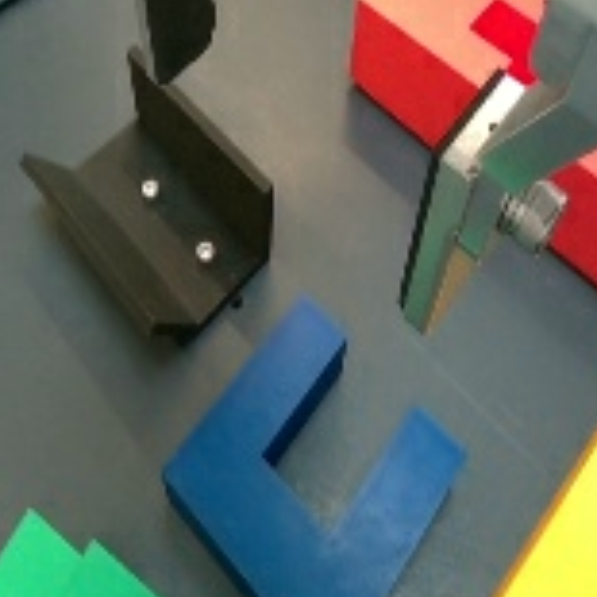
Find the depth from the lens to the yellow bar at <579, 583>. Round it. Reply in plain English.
That's 0.25 m.

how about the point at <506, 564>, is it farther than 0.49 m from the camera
No.

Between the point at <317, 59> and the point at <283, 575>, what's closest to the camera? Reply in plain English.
the point at <283, 575>

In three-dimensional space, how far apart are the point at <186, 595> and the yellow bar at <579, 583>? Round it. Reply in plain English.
Roughly 0.17 m in a straight line.

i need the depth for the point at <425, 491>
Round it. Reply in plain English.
Maybe 0.27 m.

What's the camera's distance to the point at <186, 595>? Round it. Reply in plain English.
It's roughly 0.27 m from the lens.

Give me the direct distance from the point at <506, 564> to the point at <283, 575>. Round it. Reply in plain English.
It's about 0.11 m.

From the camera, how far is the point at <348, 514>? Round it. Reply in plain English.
Its depth is about 0.26 m.

